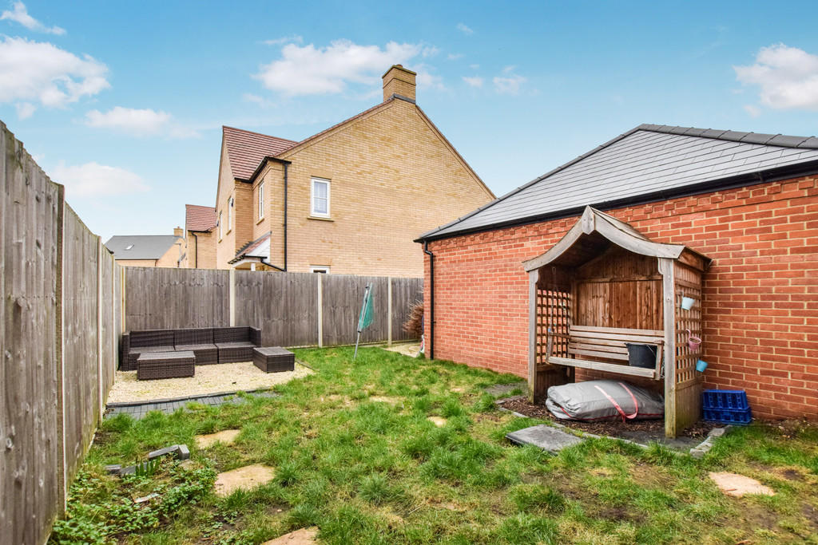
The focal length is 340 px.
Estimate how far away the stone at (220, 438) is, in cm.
298.0
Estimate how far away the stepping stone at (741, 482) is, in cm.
230.0
